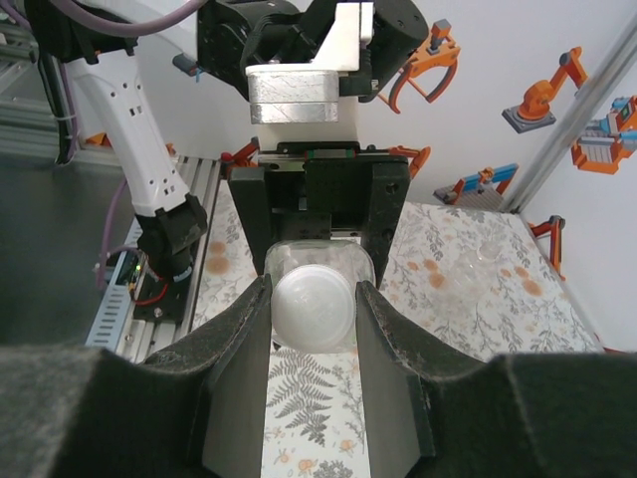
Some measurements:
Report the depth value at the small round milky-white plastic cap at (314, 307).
Close to 144 millimetres.
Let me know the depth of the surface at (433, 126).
That's 841 millimetres.
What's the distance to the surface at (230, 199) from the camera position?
Maybe 788 millimetres.
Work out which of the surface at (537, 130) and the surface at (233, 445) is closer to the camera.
The surface at (233, 445) is closer to the camera.
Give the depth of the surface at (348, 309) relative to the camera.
145 millimetres, roughly.
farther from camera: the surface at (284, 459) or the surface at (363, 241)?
The surface at (284, 459) is deeper.
